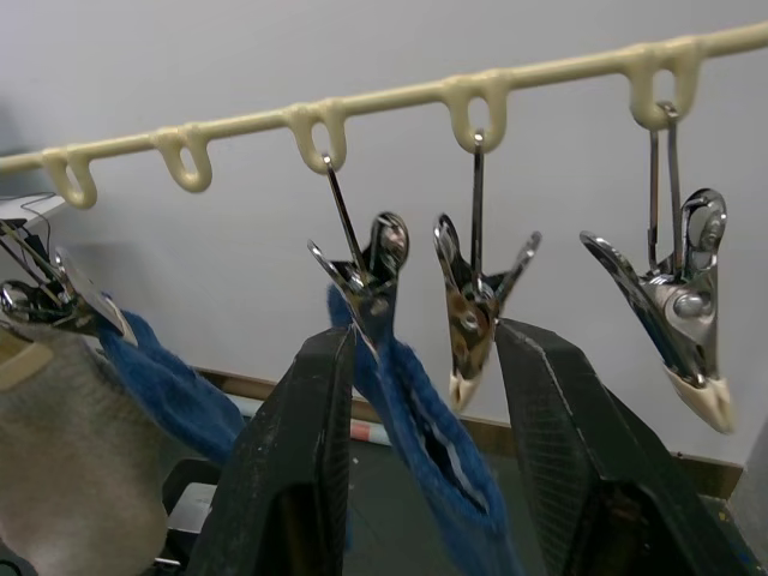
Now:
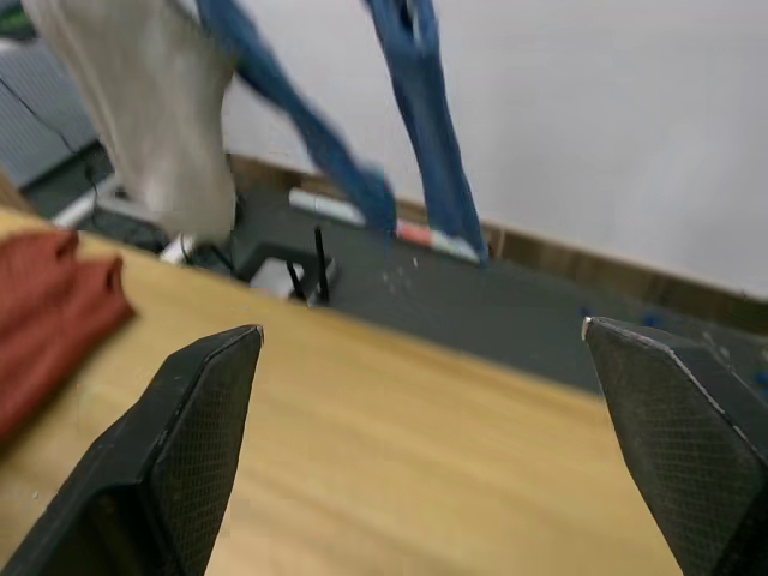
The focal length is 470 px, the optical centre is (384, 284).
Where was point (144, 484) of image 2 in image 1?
on the gripper
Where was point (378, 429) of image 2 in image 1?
out of view
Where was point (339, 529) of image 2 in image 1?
out of view
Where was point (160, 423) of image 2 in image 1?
on the gripper
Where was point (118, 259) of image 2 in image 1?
out of view
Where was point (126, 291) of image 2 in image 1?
out of view
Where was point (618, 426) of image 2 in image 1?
on the gripper
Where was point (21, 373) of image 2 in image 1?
out of view
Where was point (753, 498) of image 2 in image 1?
on the gripper
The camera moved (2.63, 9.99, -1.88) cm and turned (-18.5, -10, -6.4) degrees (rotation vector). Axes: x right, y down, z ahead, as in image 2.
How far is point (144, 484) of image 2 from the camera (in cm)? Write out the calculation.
Match in image 1: it moves with the camera, so can't triangulate
Depth by eye ≈ 5.6 cm
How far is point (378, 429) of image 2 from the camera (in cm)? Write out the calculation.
Match in image 1: out of view, so can't triangulate
Depth by eye ≈ 25.0 cm
